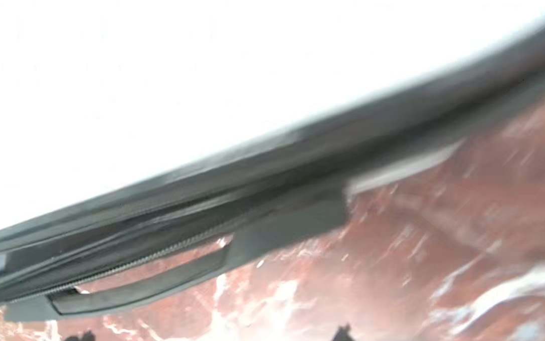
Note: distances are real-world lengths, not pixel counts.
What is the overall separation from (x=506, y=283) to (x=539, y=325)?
1.9 centimetres

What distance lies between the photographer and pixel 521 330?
186 mm

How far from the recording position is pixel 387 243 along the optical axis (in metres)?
0.21

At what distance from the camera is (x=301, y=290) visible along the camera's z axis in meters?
0.22

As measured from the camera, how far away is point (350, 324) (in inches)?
8.17

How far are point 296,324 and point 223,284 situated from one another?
0.171ft

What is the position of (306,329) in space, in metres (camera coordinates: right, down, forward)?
(0.018, 0.089, 0.214)

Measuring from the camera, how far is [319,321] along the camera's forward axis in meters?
0.21

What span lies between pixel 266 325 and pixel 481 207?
13.4cm

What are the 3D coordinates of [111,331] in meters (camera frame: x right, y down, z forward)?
(-0.132, 0.123, 0.258)

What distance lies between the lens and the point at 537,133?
0.633ft

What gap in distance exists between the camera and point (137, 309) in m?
0.25

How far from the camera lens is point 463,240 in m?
0.20

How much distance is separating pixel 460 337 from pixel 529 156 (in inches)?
3.50

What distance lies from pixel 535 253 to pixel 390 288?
0.212ft

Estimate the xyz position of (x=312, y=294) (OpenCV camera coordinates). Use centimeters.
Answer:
(2.2, 6.9, 21.5)

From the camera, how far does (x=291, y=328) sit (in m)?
0.22
